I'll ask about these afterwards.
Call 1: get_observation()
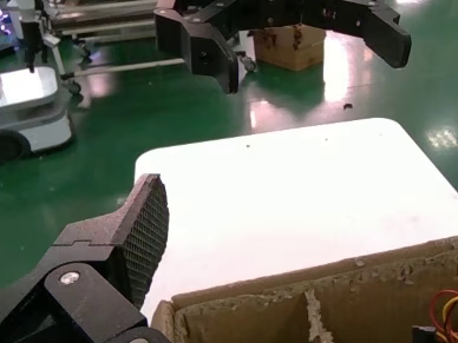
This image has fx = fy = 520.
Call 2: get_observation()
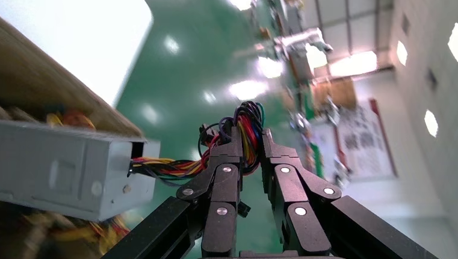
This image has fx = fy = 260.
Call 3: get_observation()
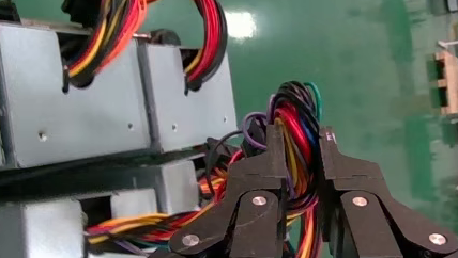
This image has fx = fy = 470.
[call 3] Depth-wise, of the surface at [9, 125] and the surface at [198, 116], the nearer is the surface at [9, 125].
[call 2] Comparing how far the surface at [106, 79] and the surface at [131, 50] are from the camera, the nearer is the surface at [106, 79].
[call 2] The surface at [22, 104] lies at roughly 40 centimetres from the camera.
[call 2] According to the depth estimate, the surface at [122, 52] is 87 centimetres from the camera.
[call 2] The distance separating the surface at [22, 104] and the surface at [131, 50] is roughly 56 centimetres.
